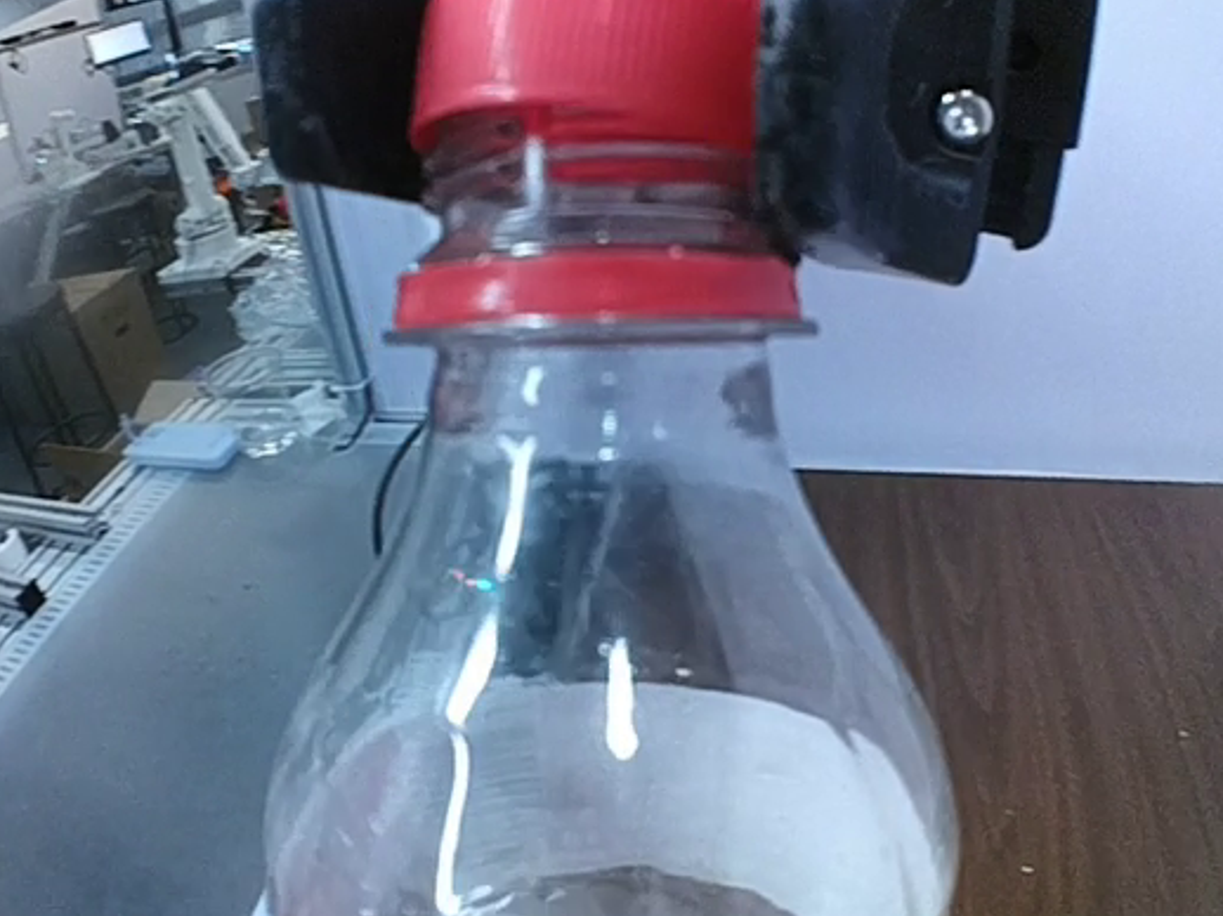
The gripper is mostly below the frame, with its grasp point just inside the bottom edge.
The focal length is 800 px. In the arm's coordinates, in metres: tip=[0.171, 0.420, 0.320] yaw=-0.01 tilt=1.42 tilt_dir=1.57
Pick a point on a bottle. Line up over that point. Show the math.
Bottle: at (612, 768)
Spot straight below the gripper: (624, 884)
Gap right in the image ≈ 0.003 m
Gap up in the image ≈ -0.012 m (measured parallel to the ground, though from here the point appears above the landing spot)
Image right, in the arm's axes = (cos(yaw), sin(yaw)) = (cos(-0.01), sin(-0.01)) = (1.000, -0.010)
Image up, in the arm's axes = (-sin(yaw), cos(yaw)) = (0.010, 1.000)
Move = gap right × image right + gap up × image up = 0.003 × (1.000, -0.010) + (-0.012) × (0.010, 1.000) = (0.003, -0.012) m
Goal = tip + move = (0.171, 0.420) + (0.003, -0.012) = (0.174, 0.408) m
Distance to move = √(0.003² + (-0.012)²) = 0.012 m
Already lined up (within 0.02 m)? 0.012 < 0.02, so yes
